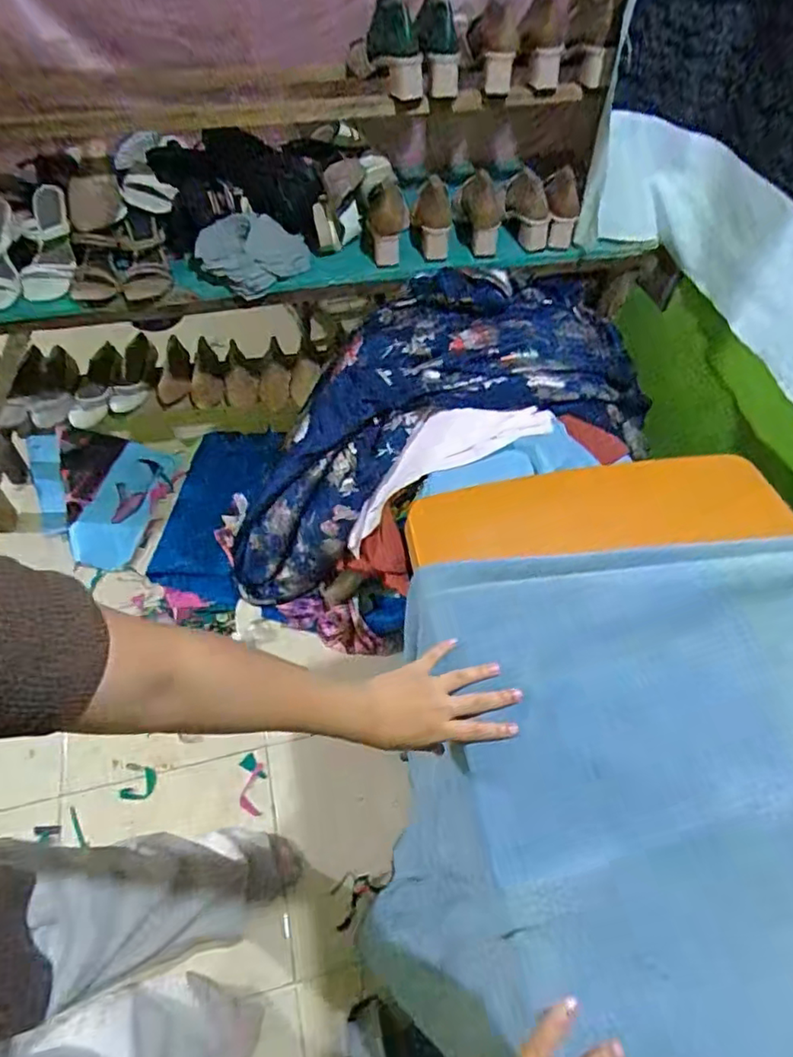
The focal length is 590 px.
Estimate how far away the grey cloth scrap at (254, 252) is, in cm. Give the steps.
Opposite edges: (221, 283), (302, 237)
Actual size: about 17.5 cm
Apparent size = sqrt((302 - 221)^2 + (283 - 237)^2) = 93 px
Distance from the camera = focal length * actual size / apparent size = 590 * 17.5 / 93 = 111.0 cm
